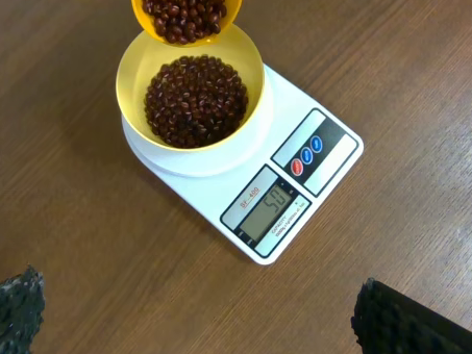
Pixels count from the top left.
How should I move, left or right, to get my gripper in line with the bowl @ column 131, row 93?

left

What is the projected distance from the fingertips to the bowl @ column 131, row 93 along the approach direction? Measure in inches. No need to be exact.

9 inches

